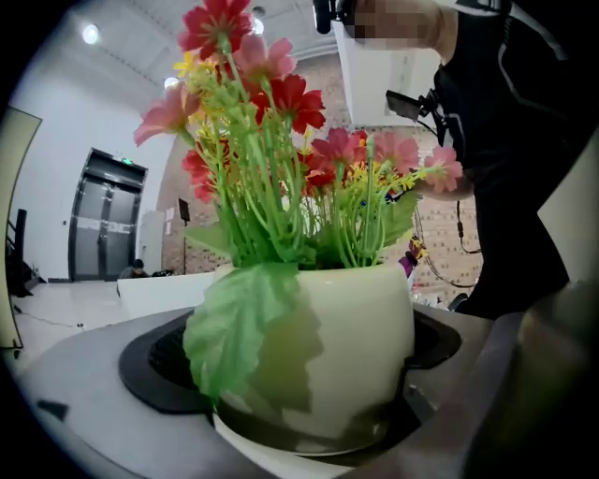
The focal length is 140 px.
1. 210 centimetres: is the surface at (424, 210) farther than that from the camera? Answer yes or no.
No
